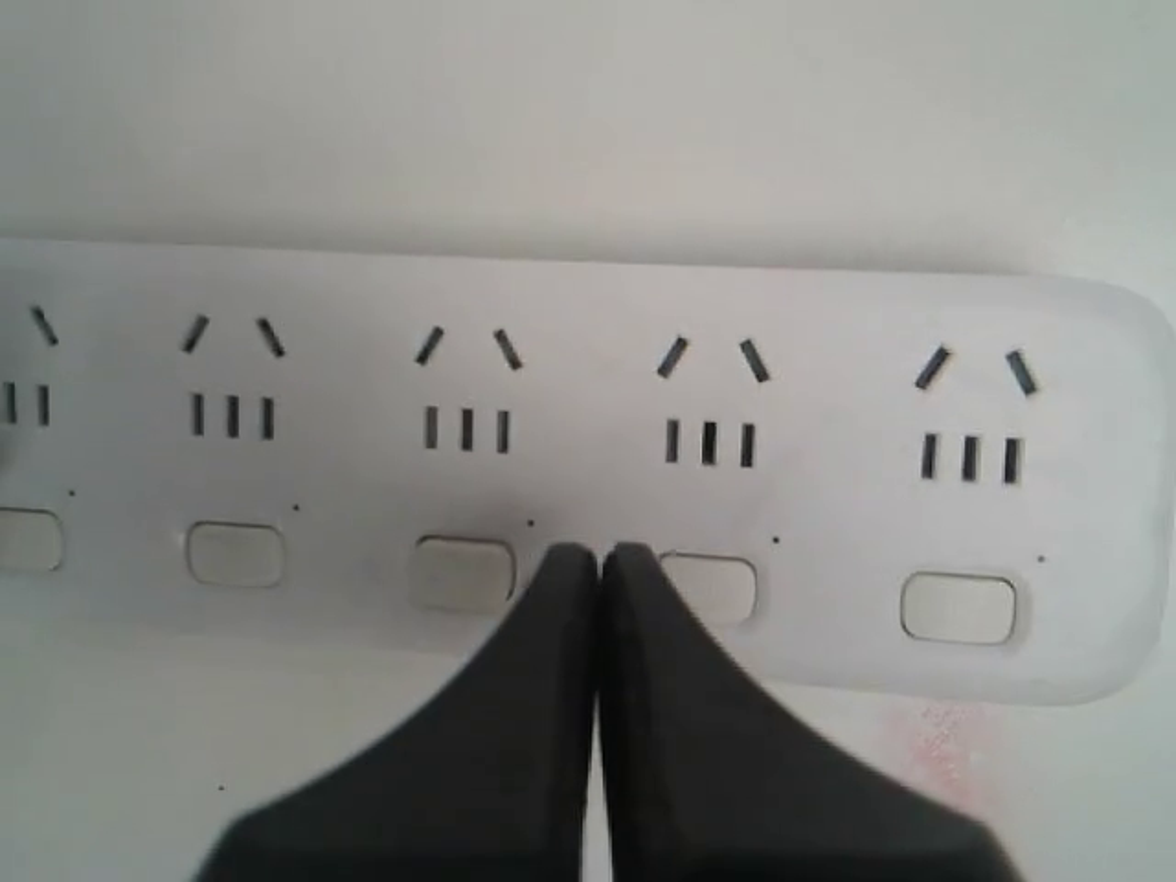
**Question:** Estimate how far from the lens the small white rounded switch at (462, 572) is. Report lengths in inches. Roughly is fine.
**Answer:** It's 6in away.

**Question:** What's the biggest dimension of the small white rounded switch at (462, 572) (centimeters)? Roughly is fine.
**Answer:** 2cm or so.

